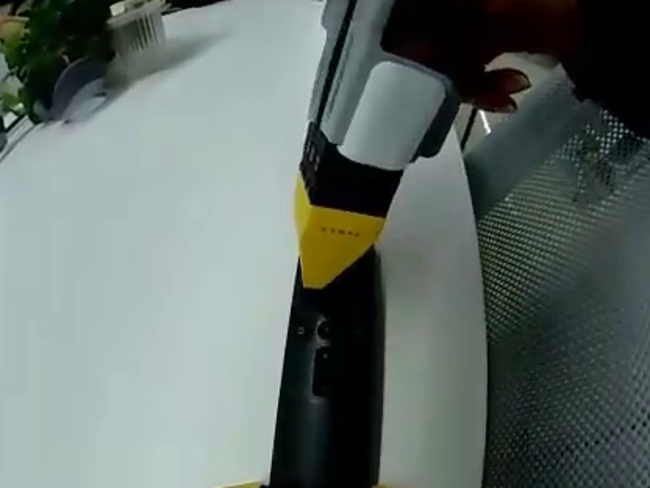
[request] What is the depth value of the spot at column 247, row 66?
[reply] 381 mm
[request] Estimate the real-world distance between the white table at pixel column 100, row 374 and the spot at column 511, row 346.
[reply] 209 mm
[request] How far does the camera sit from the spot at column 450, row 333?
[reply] 150 mm
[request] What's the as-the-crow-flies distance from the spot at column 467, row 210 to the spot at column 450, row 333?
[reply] 93 mm
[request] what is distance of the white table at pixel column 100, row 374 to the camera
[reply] 133 mm
